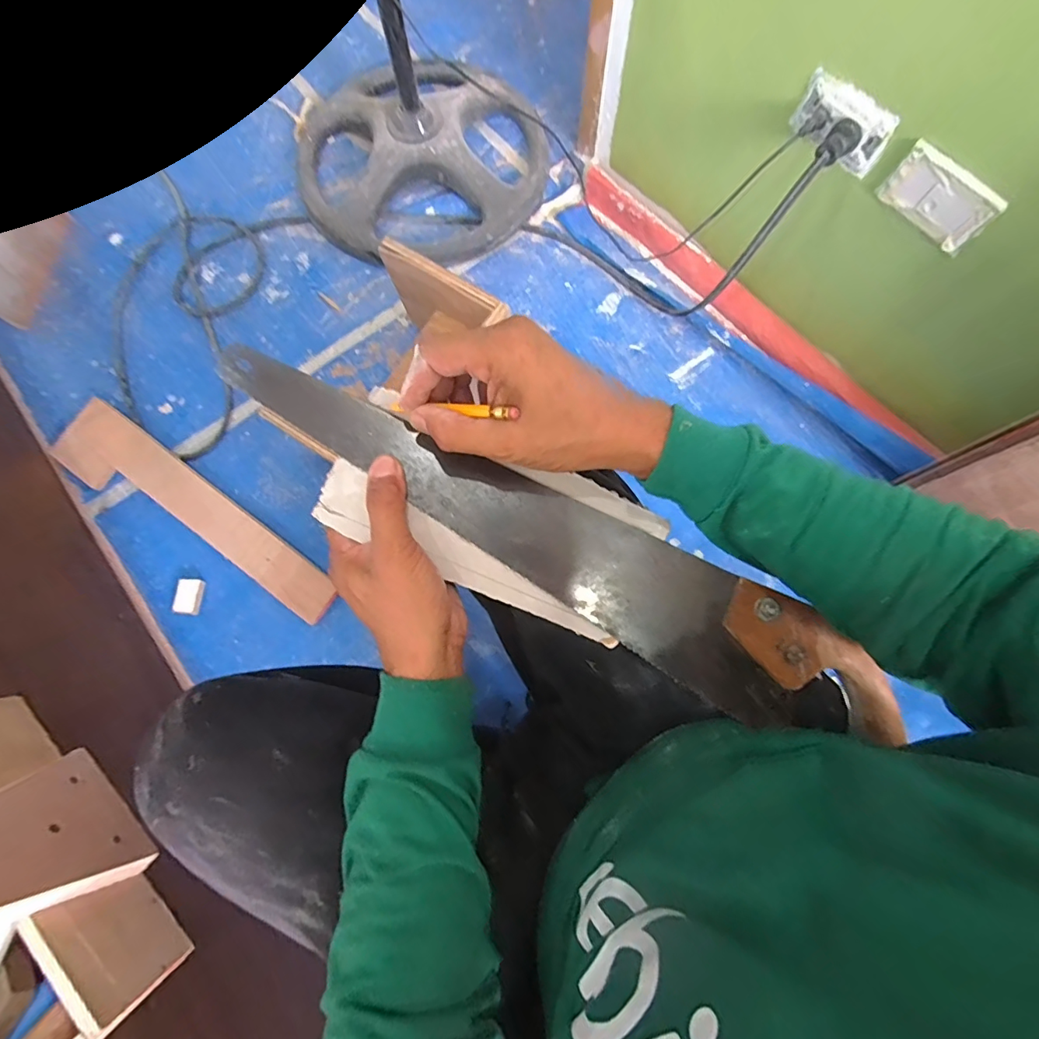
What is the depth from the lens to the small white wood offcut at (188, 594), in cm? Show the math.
Opposite edges: (193, 578), (184, 615)
Physical size across the view ≈ 6.1 cm
Size in the image = √((193 - 184)² + (615 - 578)²) = 38 px
Focal length ≈ 500 px
Distance from the camera = focal length × physical size / size in the image = 500 × 6.1 / 38 = 80.3 cm
